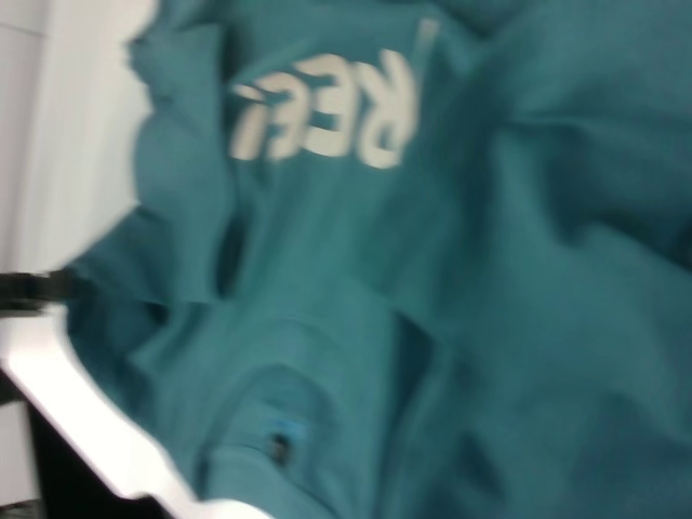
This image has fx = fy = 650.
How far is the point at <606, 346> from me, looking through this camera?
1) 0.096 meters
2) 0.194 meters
2
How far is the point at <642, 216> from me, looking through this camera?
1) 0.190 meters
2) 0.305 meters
1
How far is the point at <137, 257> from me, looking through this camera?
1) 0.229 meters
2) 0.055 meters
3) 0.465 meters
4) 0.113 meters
3
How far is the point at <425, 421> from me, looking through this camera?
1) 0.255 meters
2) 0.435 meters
1
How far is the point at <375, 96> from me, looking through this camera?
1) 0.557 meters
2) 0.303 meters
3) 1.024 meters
2
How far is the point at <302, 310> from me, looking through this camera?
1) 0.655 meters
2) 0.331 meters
2
